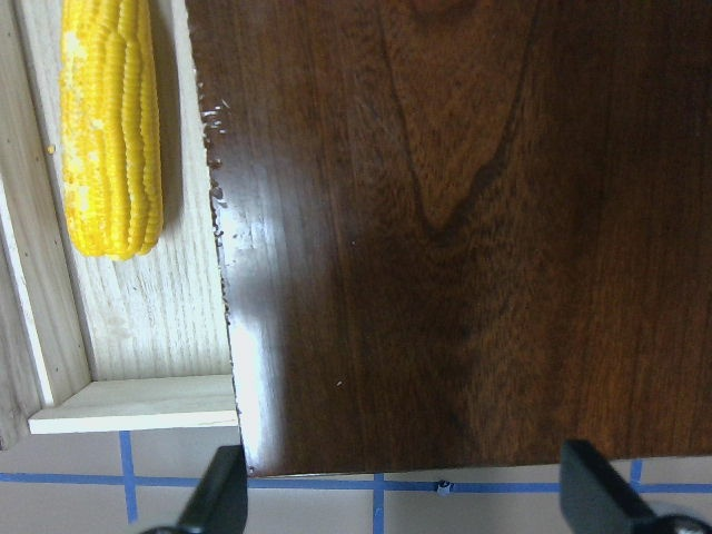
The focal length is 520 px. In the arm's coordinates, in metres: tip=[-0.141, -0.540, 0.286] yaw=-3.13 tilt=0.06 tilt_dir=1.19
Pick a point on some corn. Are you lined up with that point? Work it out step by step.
Corn: pixel (107, 78)
Where the gripper would land: (390, 363)
Error right in the image ≈ -0.142 m
Error up in the image ≈ 0.139 m
Image right, in the arm's axes = (cos(yaw), sin(yaw)) = (cos(-3.13), sin(-3.13)) = (-1.000, -0.012)
Image up, in the arm's axes = (-sin(yaw), cos(yaw)) = (0.012, -1.000)
Move = error right × image right + error up × image up = -0.142 × (-1.000, -0.012) + 0.139 × (0.012, -1.000) = (0.144, -0.137) m
Goal = tip + move = (-0.141, -0.540) + (0.144, -0.137) = (0.003, -0.677) m
Length of the move = √(0.144² + (-0.137)²) = 0.199 m
Lined up (within 0.02 m)? 0.199 ≥ 0.02, so no
